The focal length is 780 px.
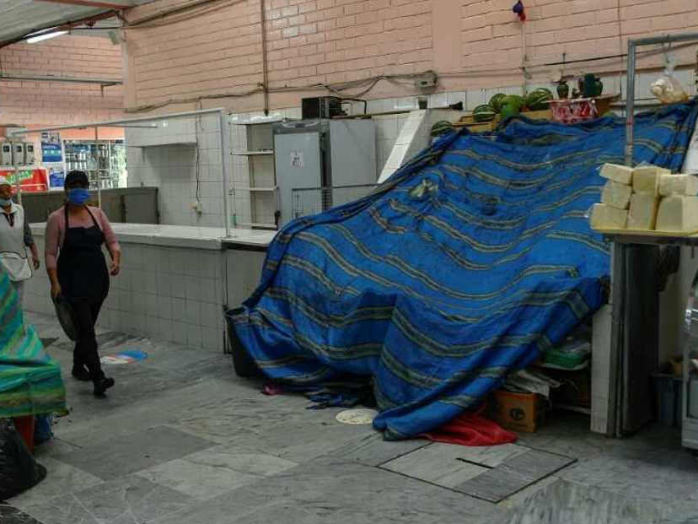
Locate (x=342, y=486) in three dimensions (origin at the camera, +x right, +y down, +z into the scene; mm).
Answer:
(-31, 1078, 3778)

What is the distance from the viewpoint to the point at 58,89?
14570 millimetres

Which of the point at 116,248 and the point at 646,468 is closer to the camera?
the point at 646,468

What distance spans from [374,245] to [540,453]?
72.8 inches

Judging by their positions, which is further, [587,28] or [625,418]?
[587,28]

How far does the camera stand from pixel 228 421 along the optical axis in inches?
189

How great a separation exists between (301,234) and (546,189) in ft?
5.67

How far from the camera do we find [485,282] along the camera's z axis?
4.72 meters

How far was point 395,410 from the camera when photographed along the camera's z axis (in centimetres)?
451

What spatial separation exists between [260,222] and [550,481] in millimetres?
6488

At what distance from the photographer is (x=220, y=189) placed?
10297mm

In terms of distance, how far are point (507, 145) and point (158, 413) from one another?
318cm

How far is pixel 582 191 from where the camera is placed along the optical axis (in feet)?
16.5

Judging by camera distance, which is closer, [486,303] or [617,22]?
[486,303]

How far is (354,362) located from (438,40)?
14.1 feet

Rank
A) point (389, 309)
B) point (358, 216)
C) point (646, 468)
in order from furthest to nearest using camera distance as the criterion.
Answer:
point (358, 216)
point (389, 309)
point (646, 468)

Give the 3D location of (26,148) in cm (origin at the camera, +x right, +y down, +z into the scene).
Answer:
(-585, -205, 1400)

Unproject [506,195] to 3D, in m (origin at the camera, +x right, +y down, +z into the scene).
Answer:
(1.10, -0.47, 5.47)

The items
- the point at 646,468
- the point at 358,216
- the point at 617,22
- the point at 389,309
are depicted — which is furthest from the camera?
the point at 617,22

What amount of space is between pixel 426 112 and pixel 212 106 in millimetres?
4020

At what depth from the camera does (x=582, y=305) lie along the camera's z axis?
167 inches

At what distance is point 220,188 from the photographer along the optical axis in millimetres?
10281

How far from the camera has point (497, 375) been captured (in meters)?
4.26
